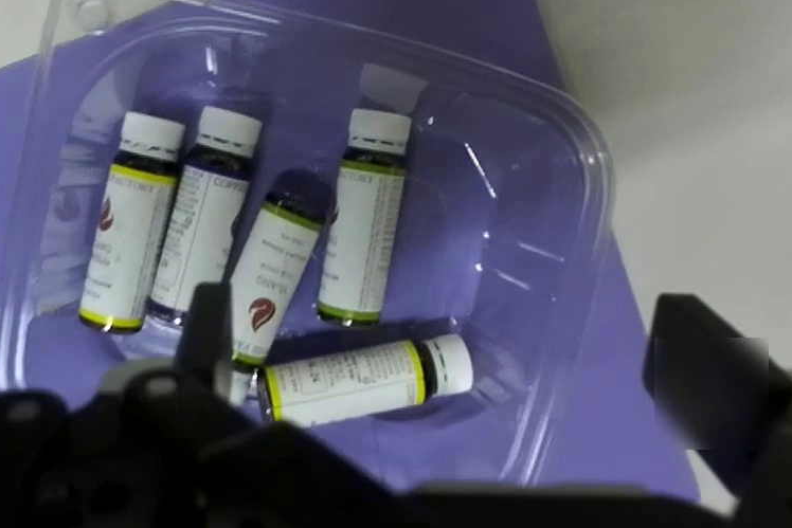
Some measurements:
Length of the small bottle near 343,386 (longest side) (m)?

0.082 metres

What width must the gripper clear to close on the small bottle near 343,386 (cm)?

2.3 centimetres

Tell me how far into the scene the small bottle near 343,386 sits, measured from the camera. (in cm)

28.1 centimetres

